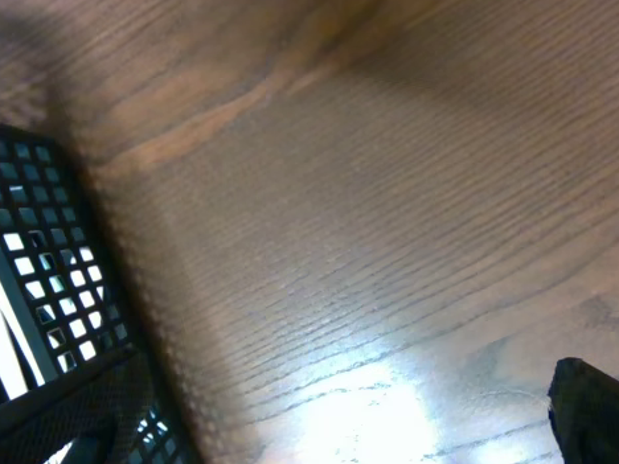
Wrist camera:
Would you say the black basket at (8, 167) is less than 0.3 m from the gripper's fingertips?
yep

